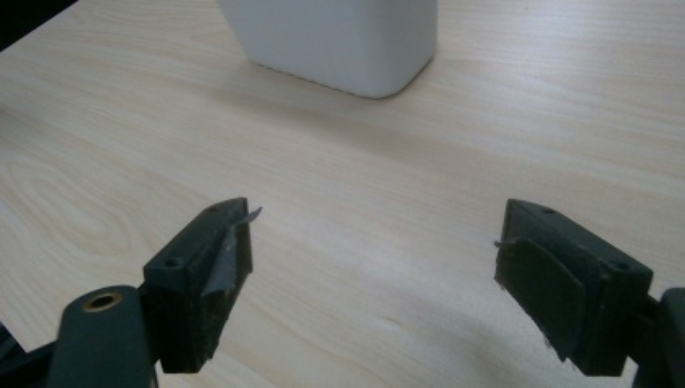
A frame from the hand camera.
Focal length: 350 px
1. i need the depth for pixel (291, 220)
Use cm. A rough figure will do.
Pixel (291, 220) is at a depth of 18 centimeters.
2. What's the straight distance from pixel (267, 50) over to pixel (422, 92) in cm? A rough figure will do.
In the real scene, pixel (267, 50) and pixel (422, 92) are separated by 11 centimeters, point to point.
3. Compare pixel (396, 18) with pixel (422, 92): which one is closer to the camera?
Between pixel (422, 92) and pixel (396, 18), the nearer to the camera turns out to be pixel (396, 18).
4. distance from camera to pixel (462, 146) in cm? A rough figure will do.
The distance from the camera to pixel (462, 146) is 18 centimeters.
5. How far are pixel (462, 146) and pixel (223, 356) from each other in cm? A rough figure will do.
Between pixel (462, 146) and pixel (223, 356), the distance is 15 centimeters.
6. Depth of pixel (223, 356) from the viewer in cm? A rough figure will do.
From where the picture was taken, pixel (223, 356) is about 15 centimeters away.
